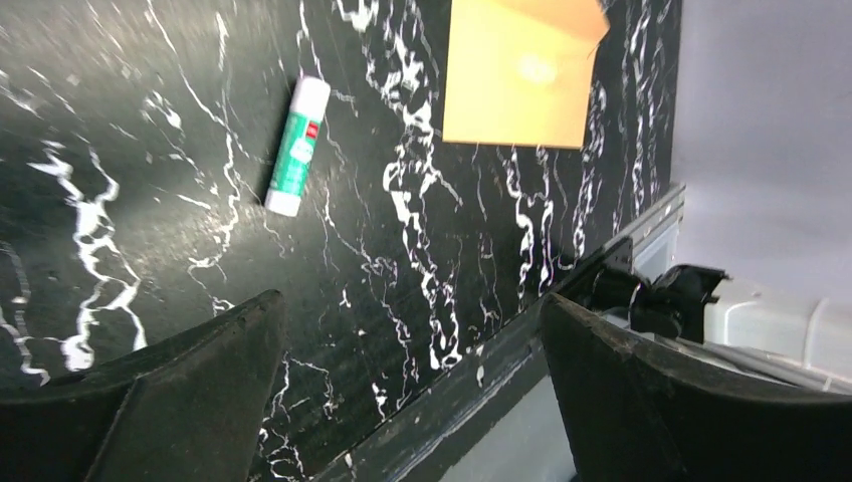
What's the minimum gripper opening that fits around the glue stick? 19 millimeters.
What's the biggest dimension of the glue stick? 82 millimeters.
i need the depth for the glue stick 253 millimeters.
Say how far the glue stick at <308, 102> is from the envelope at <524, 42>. 234 millimeters.
